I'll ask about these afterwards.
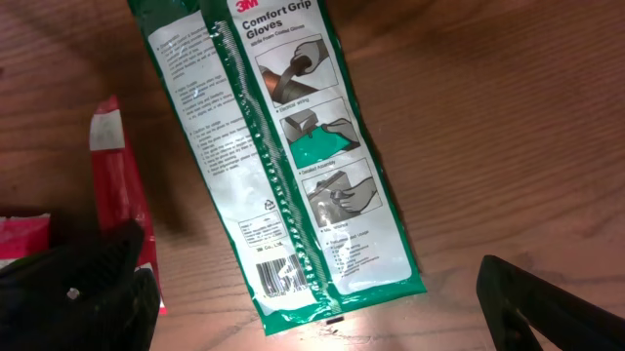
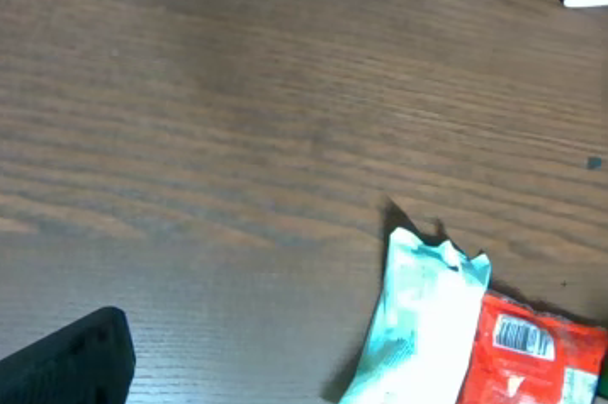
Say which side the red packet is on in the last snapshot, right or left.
right
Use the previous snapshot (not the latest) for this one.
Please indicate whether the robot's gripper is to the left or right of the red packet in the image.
right
